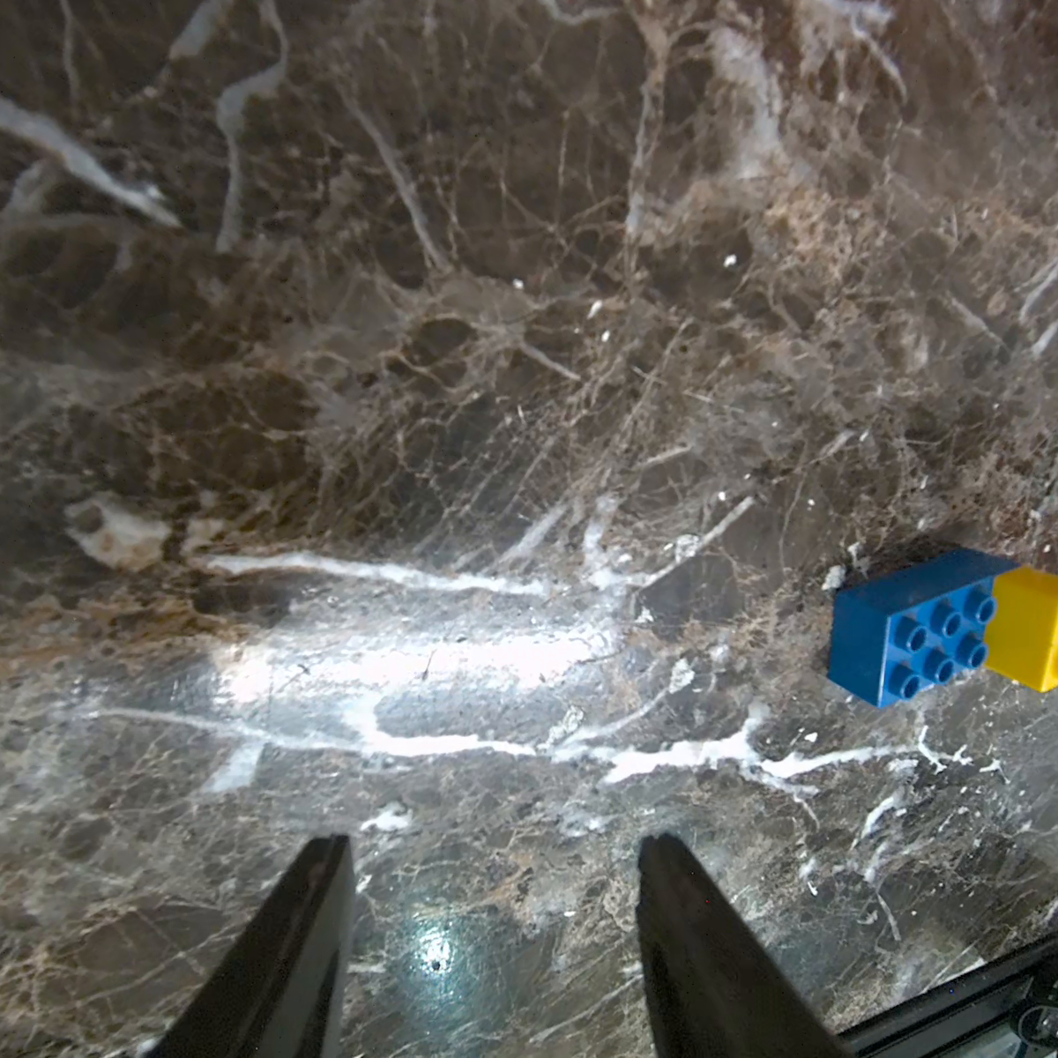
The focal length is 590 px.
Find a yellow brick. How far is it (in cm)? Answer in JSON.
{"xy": [1037, 640], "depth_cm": 18.7}
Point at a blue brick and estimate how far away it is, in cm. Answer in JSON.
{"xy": [909, 633], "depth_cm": 18.0}
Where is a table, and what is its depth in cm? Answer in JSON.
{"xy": [294, 368], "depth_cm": 11.8}
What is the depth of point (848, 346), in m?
0.171
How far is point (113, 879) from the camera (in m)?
0.132
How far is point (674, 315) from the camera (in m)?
0.148
